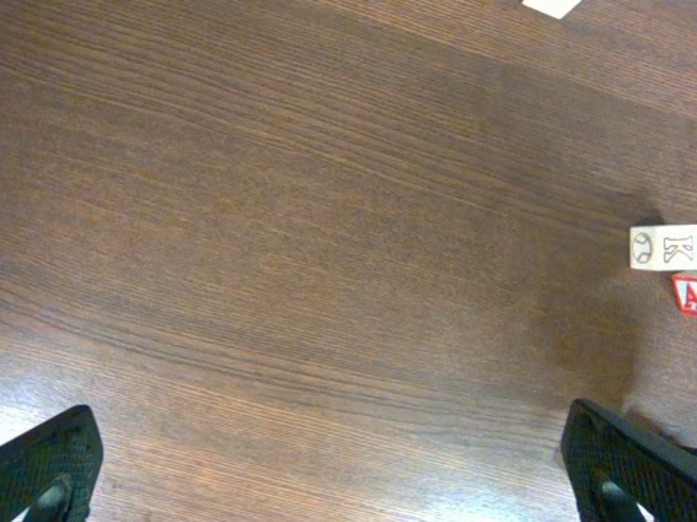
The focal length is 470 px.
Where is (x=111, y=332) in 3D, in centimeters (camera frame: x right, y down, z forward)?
(-16.4, 5.0, 31.9)

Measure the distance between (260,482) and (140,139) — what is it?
0.831 ft

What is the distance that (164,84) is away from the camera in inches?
12.47

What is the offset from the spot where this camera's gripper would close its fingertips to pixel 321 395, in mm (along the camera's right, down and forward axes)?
(-16, 61, 238)

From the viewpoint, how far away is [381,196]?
0.33 m

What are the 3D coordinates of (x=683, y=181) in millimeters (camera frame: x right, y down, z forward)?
(245, -58, 349)

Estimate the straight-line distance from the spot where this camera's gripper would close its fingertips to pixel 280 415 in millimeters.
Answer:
251

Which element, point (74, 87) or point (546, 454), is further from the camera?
point (546, 454)

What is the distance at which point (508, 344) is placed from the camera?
343 mm

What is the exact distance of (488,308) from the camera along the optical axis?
1.117 ft

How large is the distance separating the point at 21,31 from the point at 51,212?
0.405 feet

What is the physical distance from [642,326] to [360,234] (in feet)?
0.72

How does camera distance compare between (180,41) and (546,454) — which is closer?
(180,41)

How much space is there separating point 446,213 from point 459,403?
13.7 centimetres

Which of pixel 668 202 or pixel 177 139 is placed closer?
pixel 177 139

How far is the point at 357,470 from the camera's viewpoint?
337mm

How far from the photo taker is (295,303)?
0.33 m

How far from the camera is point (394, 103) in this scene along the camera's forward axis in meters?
0.33

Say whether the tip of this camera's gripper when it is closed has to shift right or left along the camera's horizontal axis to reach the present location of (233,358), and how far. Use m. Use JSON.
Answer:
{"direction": "left", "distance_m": 0.077}

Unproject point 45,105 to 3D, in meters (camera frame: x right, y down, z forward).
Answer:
(-0.205, -0.106, 0.311)

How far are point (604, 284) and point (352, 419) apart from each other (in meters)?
0.21

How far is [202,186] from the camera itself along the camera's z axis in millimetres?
321

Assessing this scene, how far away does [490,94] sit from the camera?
336 mm

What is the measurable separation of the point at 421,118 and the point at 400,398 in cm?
19.9

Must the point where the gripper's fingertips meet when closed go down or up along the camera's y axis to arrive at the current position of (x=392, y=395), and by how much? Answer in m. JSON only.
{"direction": "down", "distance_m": 0.062}
